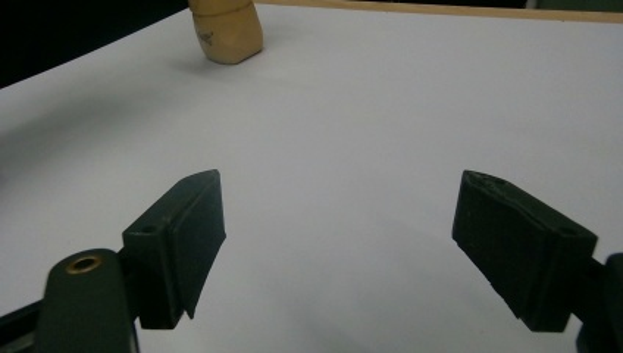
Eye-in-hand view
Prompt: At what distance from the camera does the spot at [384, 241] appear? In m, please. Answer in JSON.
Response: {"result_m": 0.173}

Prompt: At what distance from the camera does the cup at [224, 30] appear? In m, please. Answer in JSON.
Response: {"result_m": 0.356}

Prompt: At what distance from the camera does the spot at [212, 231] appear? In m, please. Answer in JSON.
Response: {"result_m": 0.089}

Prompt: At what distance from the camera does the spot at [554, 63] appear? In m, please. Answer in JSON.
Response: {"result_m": 0.273}

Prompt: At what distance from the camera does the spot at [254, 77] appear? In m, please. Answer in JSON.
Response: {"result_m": 0.349}

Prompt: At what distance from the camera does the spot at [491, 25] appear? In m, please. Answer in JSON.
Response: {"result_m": 0.348}

